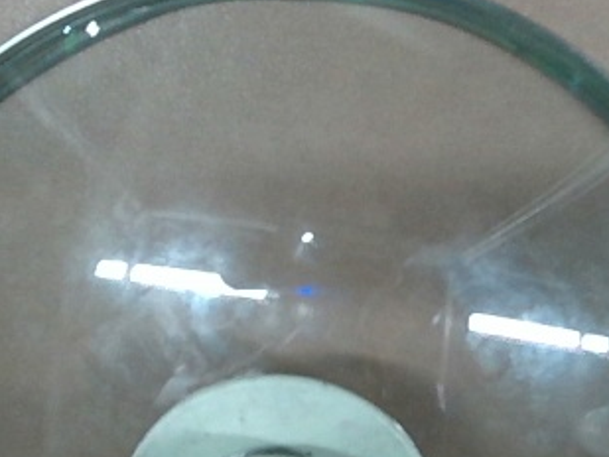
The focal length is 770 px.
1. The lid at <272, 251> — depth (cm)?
about 19.0 cm
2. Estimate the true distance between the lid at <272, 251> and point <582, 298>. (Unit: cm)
about 7.8 cm
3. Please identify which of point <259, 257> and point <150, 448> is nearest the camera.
point <150, 448>
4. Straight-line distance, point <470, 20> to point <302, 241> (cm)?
about 6.5 cm
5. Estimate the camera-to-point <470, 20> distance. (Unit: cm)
about 18.2 cm
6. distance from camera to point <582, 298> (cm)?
about 18.8 cm
